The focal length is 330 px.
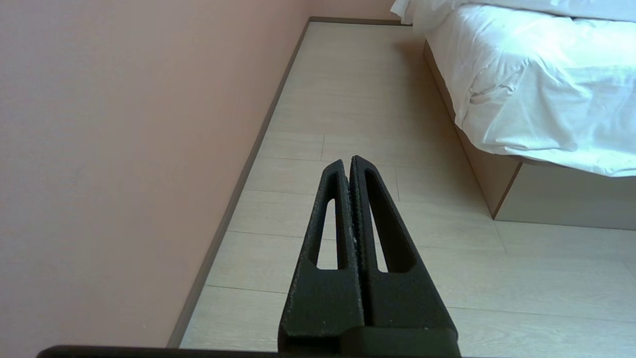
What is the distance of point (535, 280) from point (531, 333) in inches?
6.71

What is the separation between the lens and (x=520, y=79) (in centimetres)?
75.1

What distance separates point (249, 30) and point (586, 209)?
1.231 m

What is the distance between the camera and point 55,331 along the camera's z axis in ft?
1.300

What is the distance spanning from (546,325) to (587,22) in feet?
2.569

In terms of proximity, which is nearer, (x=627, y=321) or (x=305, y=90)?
(x=627, y=321)

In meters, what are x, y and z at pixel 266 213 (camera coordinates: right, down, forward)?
(-0.171, 0.113, 1.079)

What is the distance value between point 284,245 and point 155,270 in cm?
41.5

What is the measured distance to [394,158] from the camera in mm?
1315

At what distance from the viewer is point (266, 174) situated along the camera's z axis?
48.27 inches

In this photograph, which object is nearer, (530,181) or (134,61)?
(134,61)

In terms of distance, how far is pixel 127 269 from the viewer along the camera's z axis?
53.5 centimetres

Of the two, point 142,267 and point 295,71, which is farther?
point 295,71

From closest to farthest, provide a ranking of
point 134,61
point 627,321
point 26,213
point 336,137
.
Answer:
point 26,213
point 134,61
point 627,321
point 336,137

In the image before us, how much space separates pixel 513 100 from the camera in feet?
2.562

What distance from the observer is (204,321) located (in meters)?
0.798

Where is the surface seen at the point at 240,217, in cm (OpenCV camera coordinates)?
(-25.1, 12.6, 106.5)

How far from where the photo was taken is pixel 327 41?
7.770 ft

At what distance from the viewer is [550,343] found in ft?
2.515

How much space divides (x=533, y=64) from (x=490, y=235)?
0.526m

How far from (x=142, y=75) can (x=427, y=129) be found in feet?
4.047

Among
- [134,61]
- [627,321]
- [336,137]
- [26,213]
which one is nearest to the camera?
[26,213]

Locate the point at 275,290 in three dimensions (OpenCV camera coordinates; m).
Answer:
(-0.114, 0.297, 0.870)
